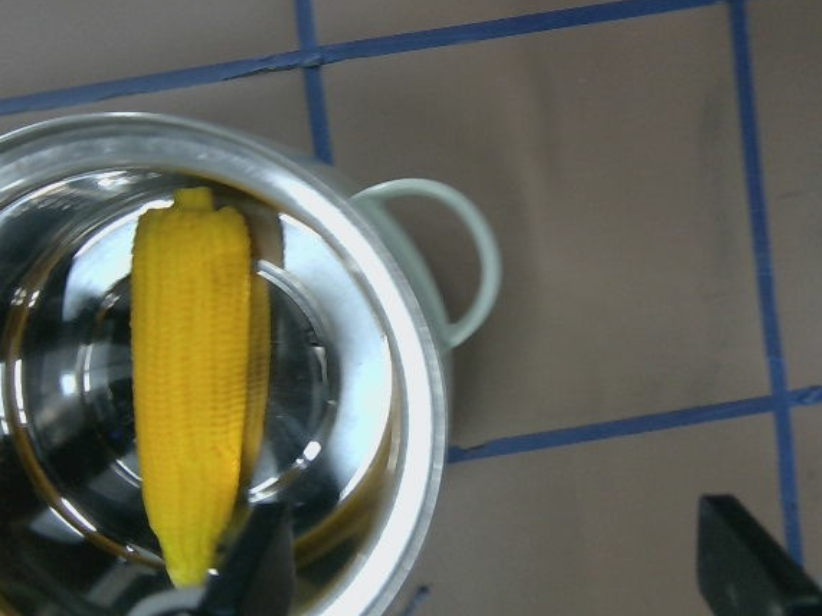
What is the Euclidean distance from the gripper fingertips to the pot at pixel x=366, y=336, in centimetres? Something like 18.2 cm.
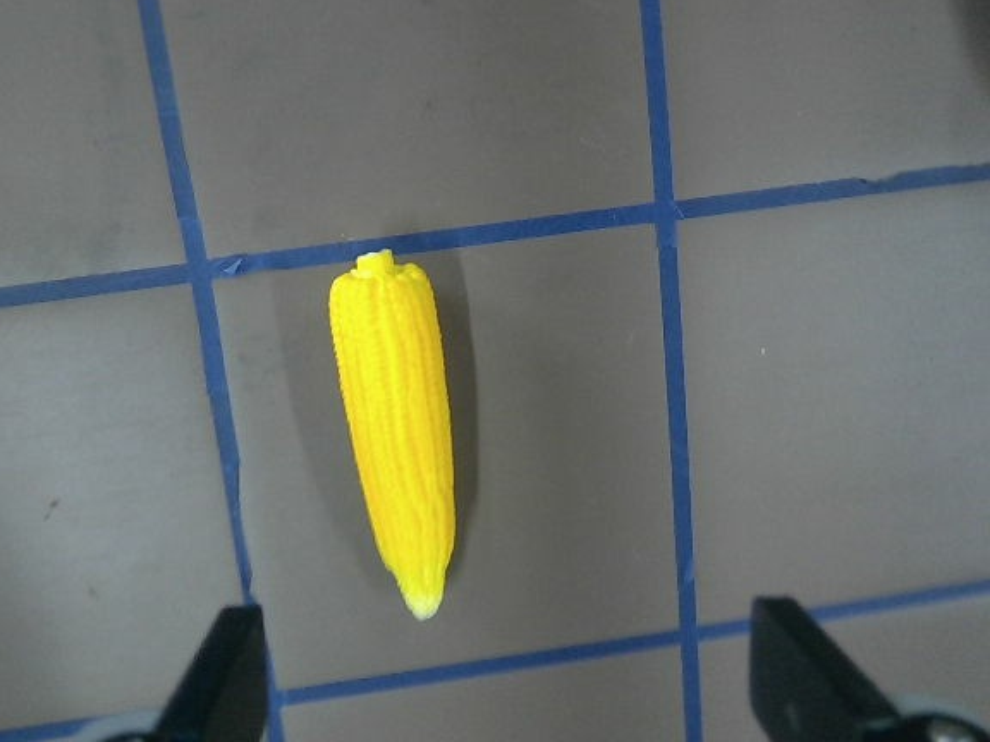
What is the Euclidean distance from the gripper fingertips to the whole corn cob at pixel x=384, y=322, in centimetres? Something like 21.4 cm.
